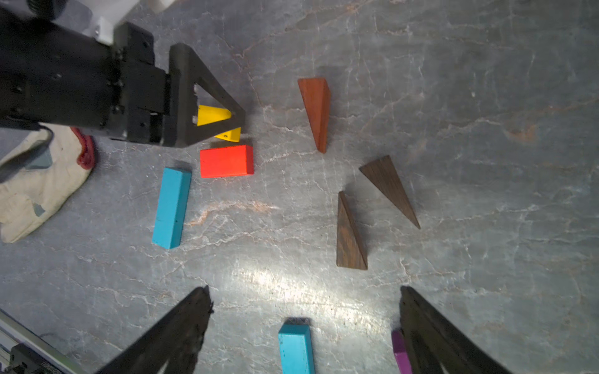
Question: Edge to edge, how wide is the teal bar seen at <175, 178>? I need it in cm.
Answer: About 3cm, judging by the image.

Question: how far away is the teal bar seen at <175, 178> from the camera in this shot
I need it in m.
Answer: Approximately 0.25m.

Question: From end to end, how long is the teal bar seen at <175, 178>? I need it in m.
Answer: Probably 0.09m.

